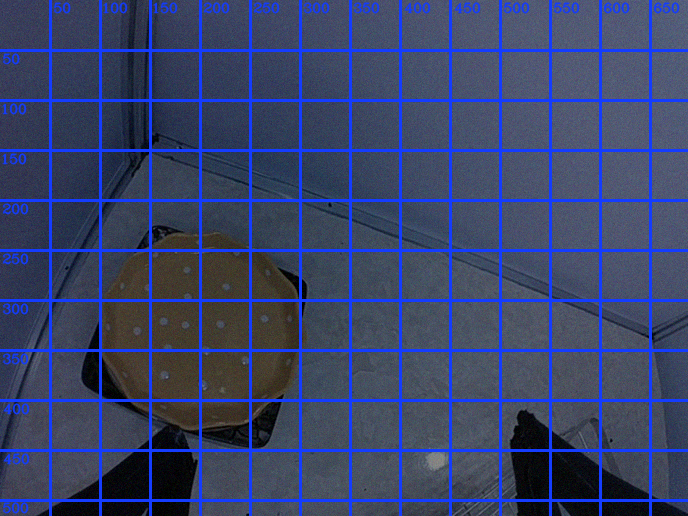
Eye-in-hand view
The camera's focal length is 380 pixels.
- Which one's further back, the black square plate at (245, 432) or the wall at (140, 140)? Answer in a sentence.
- The wall is the more distant one.
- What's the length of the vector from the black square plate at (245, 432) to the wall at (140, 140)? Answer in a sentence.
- It's about 40 centimeters.
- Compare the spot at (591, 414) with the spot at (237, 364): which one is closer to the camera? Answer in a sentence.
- The spot at (237, 364) is nearer.
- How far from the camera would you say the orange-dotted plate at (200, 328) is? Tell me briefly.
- Estimated at 34 centimeters.
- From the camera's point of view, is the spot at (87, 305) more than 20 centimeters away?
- yes
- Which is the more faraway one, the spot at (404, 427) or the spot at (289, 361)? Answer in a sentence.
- The spot at (404, 427) is the farther one.
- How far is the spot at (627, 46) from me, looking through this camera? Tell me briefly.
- Approximately 28 centimeters.
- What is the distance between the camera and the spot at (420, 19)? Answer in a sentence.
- The camera is 32 centimeters from the spot at (420, 19).
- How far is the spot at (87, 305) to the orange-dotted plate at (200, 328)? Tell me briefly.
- approx 13 centimeters
